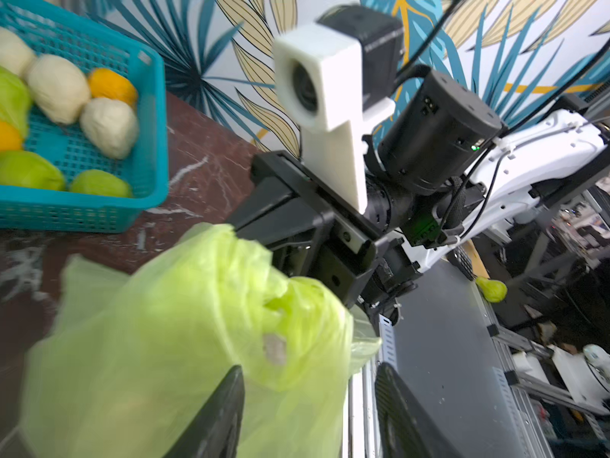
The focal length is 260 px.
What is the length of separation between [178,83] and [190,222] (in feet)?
1.279

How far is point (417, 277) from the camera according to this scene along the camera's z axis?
1.470 feet

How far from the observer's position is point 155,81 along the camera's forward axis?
43.2 cm

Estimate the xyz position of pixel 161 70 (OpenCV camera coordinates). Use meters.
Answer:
(-0.248, -0.258, 0.450)

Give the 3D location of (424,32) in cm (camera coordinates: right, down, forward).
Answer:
(23.7, -36.3, 49.9)

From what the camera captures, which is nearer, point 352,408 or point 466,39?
point 352,408

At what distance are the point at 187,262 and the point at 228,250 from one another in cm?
1.8

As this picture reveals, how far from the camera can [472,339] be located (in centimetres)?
67.1

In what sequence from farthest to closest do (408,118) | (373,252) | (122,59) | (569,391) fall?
1. (569,391)
2. (122,59)
3. (408,118)
4. (373,252)

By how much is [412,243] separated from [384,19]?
19.1cm

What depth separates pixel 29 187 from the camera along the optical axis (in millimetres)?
285

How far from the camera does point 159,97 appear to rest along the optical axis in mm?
410

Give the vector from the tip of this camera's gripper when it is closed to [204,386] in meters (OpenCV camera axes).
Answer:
(-0.046, 0.015, 0.018)

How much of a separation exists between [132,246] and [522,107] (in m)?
0.809

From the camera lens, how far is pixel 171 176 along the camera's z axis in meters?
0.471

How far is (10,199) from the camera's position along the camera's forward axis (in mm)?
234

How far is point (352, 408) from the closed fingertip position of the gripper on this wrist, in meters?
0.380

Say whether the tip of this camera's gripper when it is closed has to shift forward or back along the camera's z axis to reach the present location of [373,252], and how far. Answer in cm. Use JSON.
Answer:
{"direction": "forward", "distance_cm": 4.3}

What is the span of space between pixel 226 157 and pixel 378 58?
1.736ft

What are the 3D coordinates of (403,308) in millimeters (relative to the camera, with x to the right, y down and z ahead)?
(232, 176, 597)

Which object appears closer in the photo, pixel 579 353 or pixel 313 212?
pixel 313 212

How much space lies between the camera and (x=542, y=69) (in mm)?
513

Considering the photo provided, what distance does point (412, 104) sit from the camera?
17.2cm

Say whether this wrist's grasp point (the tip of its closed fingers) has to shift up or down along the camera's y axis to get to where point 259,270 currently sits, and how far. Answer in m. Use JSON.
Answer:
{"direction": "up", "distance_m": 0.032}

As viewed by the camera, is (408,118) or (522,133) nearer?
(408,118)

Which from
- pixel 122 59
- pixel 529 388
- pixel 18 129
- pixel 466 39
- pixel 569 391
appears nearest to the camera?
pixel 18 129

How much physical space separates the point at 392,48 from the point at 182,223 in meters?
0.413
